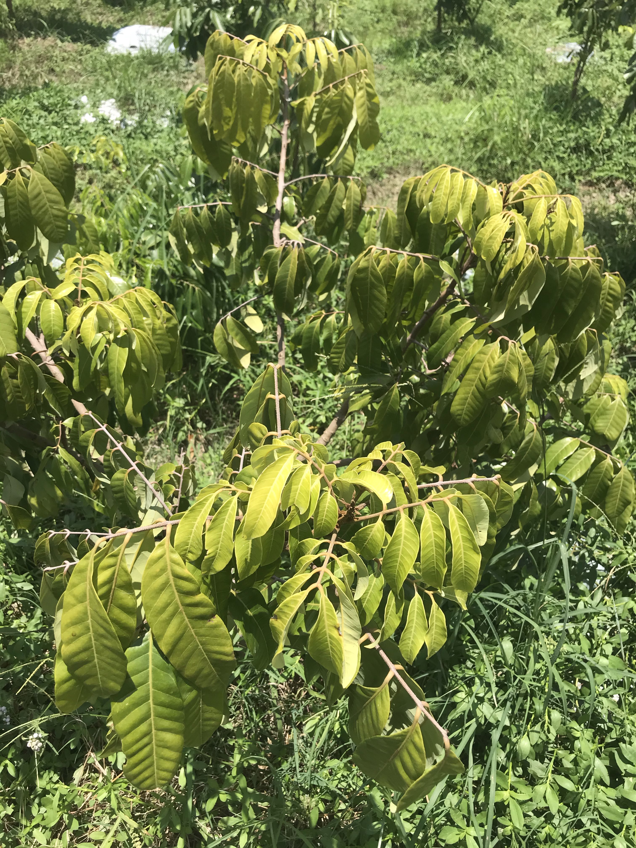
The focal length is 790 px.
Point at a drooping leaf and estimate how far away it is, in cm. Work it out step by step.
Pixel: (91, 634)
Edge pixels: (75, 565), (104, 697)
Size in pixels = sqrt((104 - 75)^2 + (697 - 565)^2) = 135 px
Physical size: about 16.8 cm
Depth = focal length * physical size / size in pixels = 790 * 16.8 / 135 = 98.3 cm
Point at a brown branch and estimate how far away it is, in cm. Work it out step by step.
Pixel: (282, 159)
Edge pixels: (276, 246), (286, 66)
Size in pixels = sqrt((286 - 276)^2 + (246 - 66)^2) = 180 px
Physical size: about 40.2 cm
Depth = focal length * physical size / size in pixels = 790 * 40.2 / 180 = 176.4 cm
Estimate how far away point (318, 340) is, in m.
1.702
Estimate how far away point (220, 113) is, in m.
1.531
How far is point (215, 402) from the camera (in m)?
2.423
